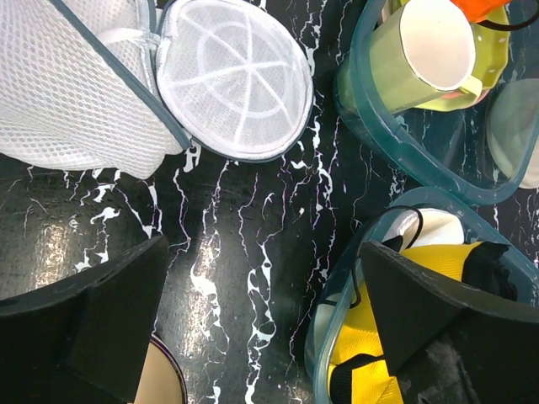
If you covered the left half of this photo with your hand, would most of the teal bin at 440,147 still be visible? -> Yes
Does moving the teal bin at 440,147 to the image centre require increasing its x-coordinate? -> No
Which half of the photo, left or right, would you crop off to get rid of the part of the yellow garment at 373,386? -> Right
